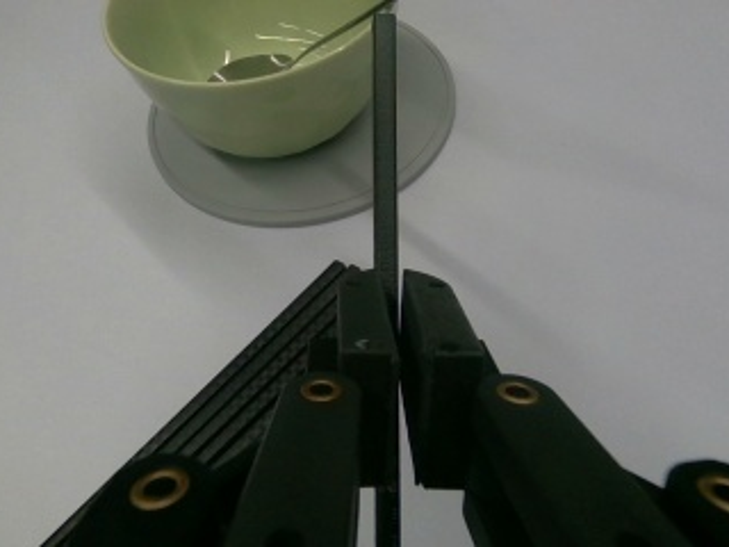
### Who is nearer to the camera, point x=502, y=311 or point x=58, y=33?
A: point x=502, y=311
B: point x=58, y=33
A: point x=502, y=311

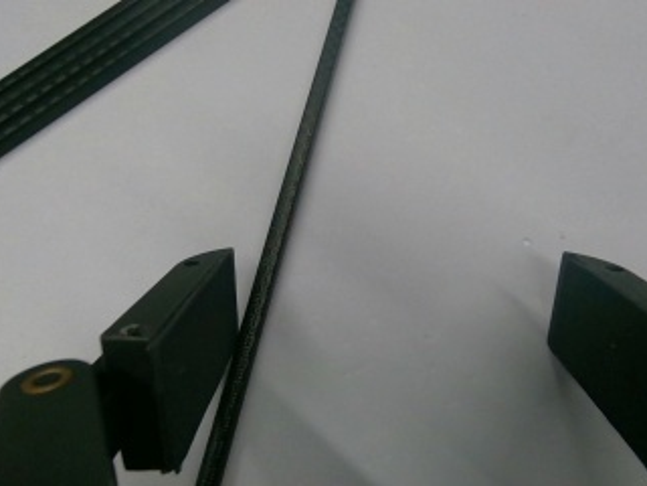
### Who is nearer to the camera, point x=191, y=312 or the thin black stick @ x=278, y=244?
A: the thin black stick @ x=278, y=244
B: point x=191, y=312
B: point x=191, y=312

